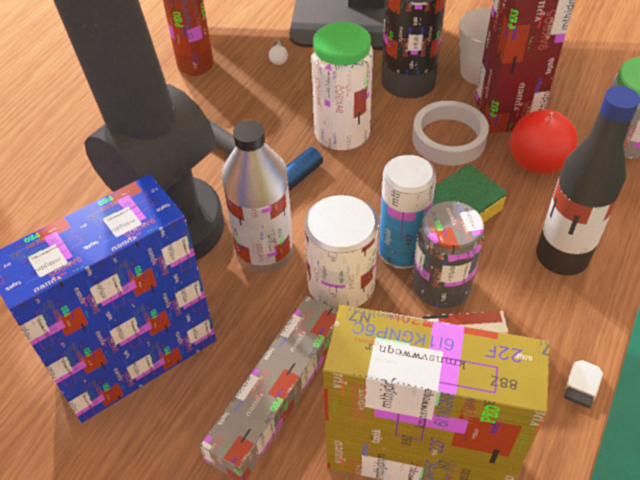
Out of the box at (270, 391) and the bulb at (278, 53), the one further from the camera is the bulb.
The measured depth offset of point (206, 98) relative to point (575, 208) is 28cm.
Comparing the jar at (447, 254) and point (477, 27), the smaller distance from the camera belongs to the jar at (447, 254).
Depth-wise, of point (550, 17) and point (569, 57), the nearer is point (550, 17).
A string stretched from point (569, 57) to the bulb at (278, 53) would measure 41cm.
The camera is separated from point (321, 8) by 113cm.
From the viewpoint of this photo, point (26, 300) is 58cm away.
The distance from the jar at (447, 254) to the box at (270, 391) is 22cm.
